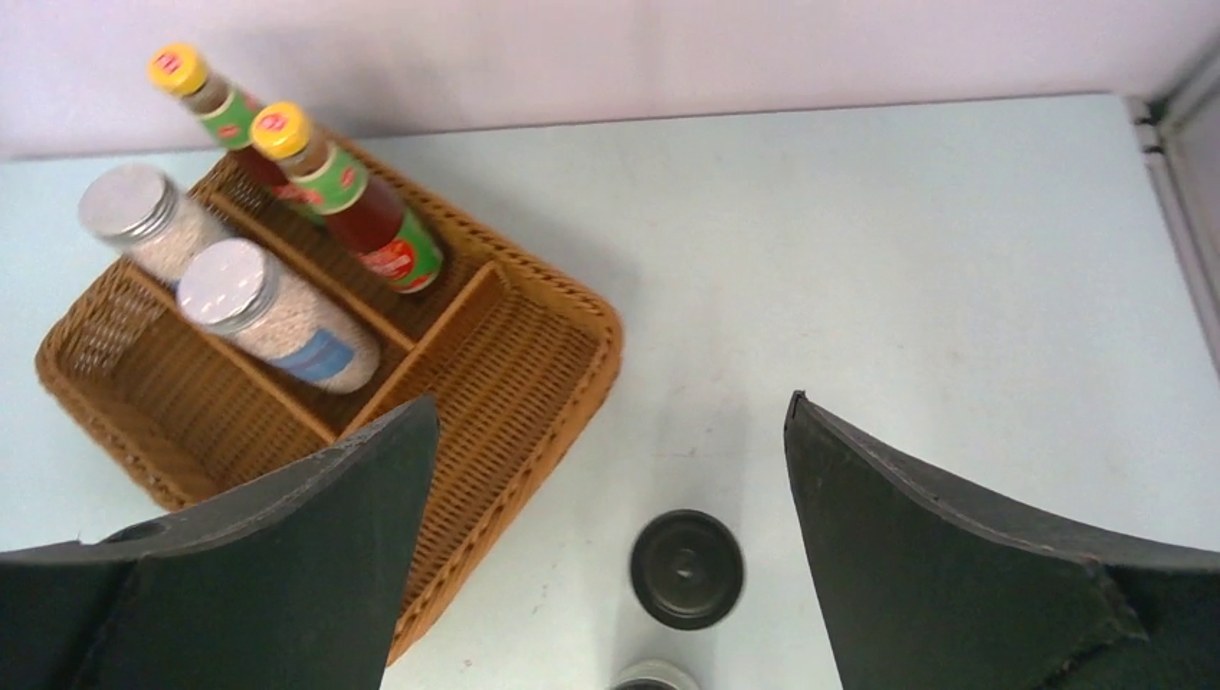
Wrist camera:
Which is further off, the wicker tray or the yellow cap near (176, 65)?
The wicker tray
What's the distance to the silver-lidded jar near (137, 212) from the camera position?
39.9cm
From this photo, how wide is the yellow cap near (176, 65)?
3.4cm
